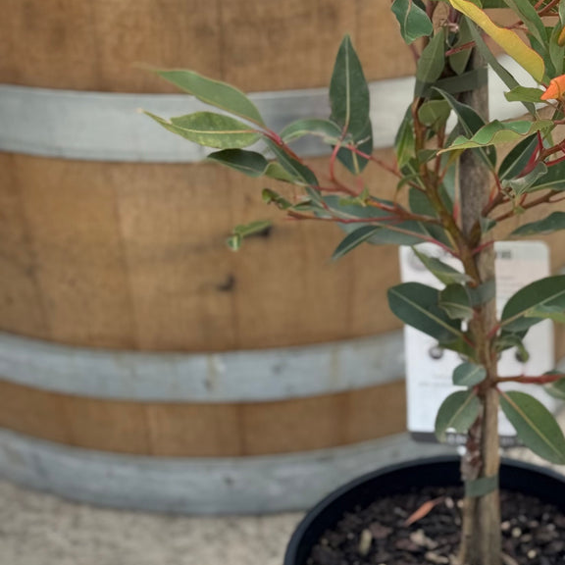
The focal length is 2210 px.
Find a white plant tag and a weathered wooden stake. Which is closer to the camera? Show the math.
White plant tag: pixel (445, 362), depth: about 148.3 cm
Weathered wooden stake: pixel (470, 166), depth: about 127.6 cm
Comparison: 127.6 < 148.3
Closer: weathered wooden stake
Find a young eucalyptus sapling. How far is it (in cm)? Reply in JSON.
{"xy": [539, 58], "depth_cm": 108.2}
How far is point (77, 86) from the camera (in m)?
1.476
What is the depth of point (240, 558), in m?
1.662
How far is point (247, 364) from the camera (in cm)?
160.0
